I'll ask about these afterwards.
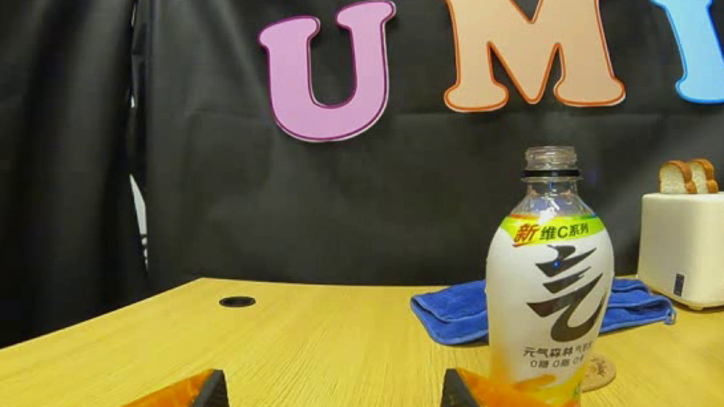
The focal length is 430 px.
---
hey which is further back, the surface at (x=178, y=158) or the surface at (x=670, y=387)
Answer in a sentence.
Between the surface at (x=178, y=158) and the surface at (x=670, y=387), the more distant from the lens is the surface at (x=178, y=158).

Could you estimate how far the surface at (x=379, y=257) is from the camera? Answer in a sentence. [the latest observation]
The scene depth at the surface at (x=379, y=257) is 72.9 cm.

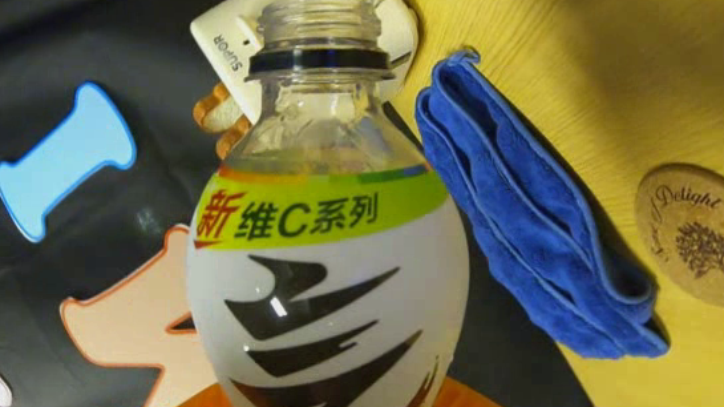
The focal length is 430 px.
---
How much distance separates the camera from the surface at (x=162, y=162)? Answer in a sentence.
The z-distance from the camera to the surface at (x=162, y=162) is 57.0 cm.

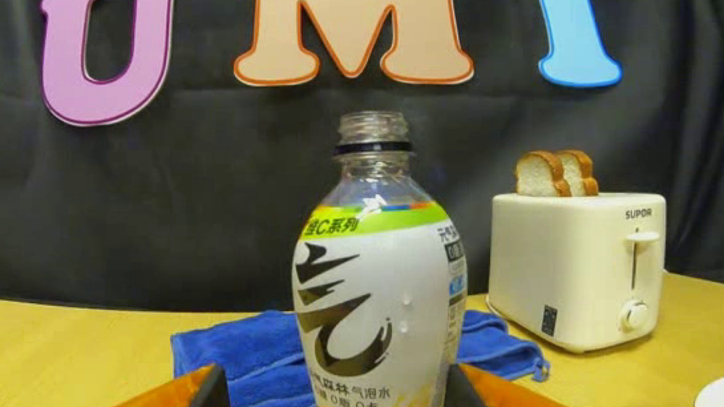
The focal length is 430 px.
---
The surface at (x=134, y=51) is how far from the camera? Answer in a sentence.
The camera sees the surface at (x=134, y=51) at a depth of 50.0 cm.

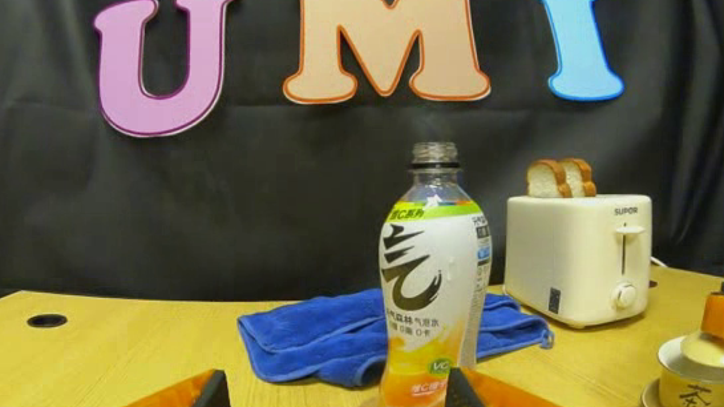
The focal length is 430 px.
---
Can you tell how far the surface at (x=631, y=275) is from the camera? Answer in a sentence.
From the lens, the surface at (x=631, y=275) is about 39.5 cm away.

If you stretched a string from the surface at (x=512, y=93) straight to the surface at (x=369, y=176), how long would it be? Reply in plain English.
Straight-line distance, the surface at (x=512, y=93) to the surface at (x=369, y=176): 29.3 cm.

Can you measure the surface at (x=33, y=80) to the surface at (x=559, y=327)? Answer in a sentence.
distance from the surface at (x=33, y=80) to the surface at (x=559, y=327) is roughly 88.0 cm

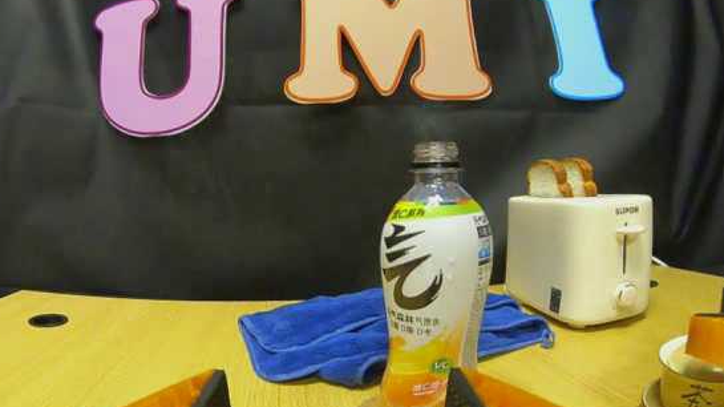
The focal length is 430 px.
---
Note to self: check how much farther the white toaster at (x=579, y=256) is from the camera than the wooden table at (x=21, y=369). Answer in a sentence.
Subtracting the depth of the wooden table at (x=21, y=369) from that of the white toaster at (x=579, y=256) gives 12.4 cm.

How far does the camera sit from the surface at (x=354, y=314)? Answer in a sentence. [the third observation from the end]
The depth of the surface at (x=354, y=314) is 12.6 cm.

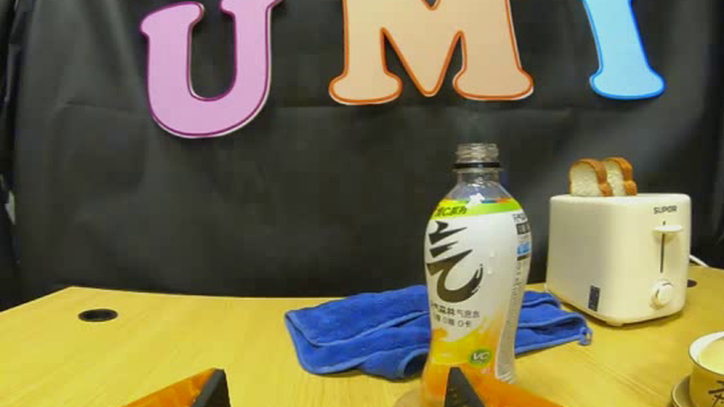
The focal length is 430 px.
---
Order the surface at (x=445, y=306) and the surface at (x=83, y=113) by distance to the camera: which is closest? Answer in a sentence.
In the comparison between the surface at (x=445, y=306) and the surface at (x=83, y=113), the closer to the camera is the surface at (x=445, y=306).

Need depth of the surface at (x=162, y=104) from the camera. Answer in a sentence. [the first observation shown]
The camera's distance to the surface at (x=162, y=104) comes out to 74.6 cm.

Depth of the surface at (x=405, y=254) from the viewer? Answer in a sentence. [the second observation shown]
The camera's distance to the surface at (x=405, y=254) comes out to 7.4 cm.

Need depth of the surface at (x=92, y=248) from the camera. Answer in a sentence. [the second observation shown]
Measured from the camera, the surface at (x=92, y=248) is 54.4 cm away.

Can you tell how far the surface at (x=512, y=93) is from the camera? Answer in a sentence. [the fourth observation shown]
The range from the camera to the surface at (x=512, y=93) is 66.7 cm.

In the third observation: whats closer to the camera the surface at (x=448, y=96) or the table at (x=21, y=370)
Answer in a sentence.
The nearer to the camera, of the surface at (x=448, y=96) and the table at (x=21, y=370), is the table at (x=21, y=370).

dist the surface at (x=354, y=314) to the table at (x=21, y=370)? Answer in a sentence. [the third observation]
In the real scene, the surface at (x=354, y=314) and the table at (x=21, y=370) are separated by 35.7 cm, point to point.

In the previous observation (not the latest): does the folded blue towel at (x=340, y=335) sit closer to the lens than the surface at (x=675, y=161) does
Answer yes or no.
Yes.

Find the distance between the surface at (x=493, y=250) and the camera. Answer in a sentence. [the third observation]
Along the camera's viewing axis, the surface at (x=493, y=250) is 47.8 cm out.

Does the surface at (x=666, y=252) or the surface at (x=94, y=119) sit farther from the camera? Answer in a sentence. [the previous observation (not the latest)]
Comparing how far the surface at (x=666, y=252) and the surface at (x=94, y=119) are from the camera, the farther is the surface at (x=666, y=252).

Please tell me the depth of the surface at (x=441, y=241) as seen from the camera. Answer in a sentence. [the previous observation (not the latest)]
In camera coordinates, the surface at (x=441, y=241) has a depth of 21.2 cm.

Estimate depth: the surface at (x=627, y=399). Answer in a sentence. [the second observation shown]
The z-distance from the camera to the surface at (x=627, y=399) is 41.4 cm.

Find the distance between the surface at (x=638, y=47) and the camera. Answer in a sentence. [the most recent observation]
Measured from the camera, the surface at (x=638, y=47) is 66.0 cm away.

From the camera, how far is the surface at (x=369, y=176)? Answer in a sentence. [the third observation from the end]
The surface at (x=369, y=176) has a depth from the camera of 64.1 cm.

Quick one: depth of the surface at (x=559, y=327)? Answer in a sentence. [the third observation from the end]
The distance from the camera to the surface at (x=559, y=327) is 42.3 cm.

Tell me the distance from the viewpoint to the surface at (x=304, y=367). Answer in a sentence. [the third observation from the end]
The surface at (x=304, y=367) sits 34.0 cm from the camera.

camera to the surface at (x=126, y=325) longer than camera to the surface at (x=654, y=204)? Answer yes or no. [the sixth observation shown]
Yes.

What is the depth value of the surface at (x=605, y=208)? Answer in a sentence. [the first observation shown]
Along the camera's viewing axis, the surface at (x=605, y=208) is 64.4 cm out.

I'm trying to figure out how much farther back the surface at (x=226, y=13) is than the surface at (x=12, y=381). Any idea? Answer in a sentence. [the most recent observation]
With the surface at (x=12, y=381) set to zero depth, the surface at (x=226, y=13) sits at 38.9 cm.

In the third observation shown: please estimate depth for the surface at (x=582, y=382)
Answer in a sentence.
The camera sees the surface at (x=582, y=382) at a depth of 28.2 cm.

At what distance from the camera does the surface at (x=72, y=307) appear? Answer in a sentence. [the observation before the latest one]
From the lens, the surface at (x=72, y=307) is about 48.2 cm away.

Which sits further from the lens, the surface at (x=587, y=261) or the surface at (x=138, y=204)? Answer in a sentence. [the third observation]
As for the surface at (x=138, y=204) and the surface at (x=587, y=261), the farther away is the surface at (x=138, y=204).

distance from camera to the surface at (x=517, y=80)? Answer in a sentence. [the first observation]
The range from the camera to the surface at (x=517, y=80) is 66.5 cm.

